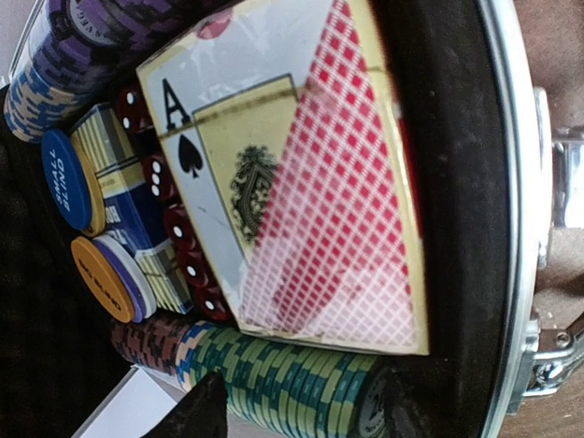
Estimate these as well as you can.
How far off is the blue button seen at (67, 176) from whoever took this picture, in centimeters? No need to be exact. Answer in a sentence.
The camera sees the blue button seen at (67, 176) at a depth of 11 centimeters.
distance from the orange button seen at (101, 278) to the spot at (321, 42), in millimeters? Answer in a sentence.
The estimated distance from the spot at (321, 42) to the orange button seen at (101, 278) is 134 millimeters.
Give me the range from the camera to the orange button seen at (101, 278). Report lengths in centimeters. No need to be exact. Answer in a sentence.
The estimated depth of the orange button seen at (101, 278) from the camera is 13 centimeters.
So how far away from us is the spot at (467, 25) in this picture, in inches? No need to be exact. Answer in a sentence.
The camera sees the spot at (467, 25) at a depth of 1 inch.
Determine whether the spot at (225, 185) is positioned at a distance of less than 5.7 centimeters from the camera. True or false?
false
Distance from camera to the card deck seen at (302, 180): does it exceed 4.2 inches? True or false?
false
